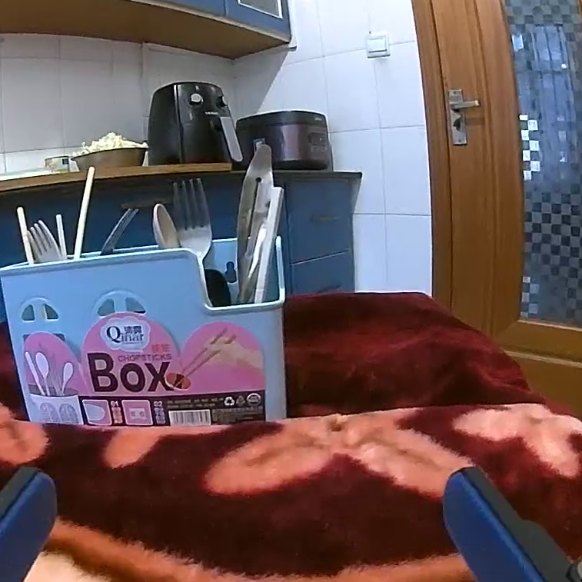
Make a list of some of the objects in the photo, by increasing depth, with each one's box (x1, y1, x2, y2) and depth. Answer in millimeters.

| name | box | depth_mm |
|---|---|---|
| metal spoon | [152, 203, 181, 249] | 306 |
| metal knife | [236, 142, 272, 291] | 316 |
| metal fork | [174, 178, 212, 264] | 318 |
| metal fork | [28, 220, 65, 263] | 332 |
| black air fryer | [148, 81, 244, 167] | 1210 |
| black rice cooker | [237, 111, 333, 169] | 1396 |

